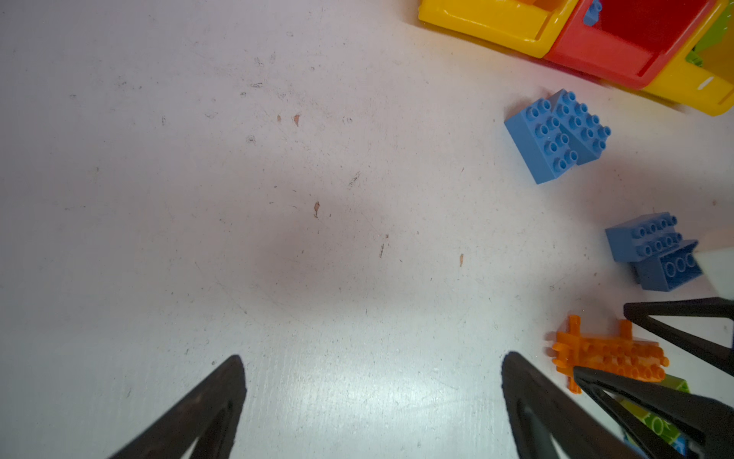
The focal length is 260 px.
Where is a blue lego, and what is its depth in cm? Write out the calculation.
Pixel: (582, 126)
Edges: (565, 89), (599, 157)
Apparent size = √((599 − 565)² + (157 − 89)²) = 76 px
True size ≈ 6.7 cm
Depth = focal length × true size ÷ apparent size = 260 × 6.7 ÷ 76 = 22.9 cm
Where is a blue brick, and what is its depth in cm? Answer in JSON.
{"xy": [643, 236], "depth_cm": 23.9}
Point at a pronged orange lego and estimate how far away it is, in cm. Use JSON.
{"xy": [628, 357], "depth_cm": 22.1}
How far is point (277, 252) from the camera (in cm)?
17.5
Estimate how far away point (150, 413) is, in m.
0.15
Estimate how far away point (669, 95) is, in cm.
26.2
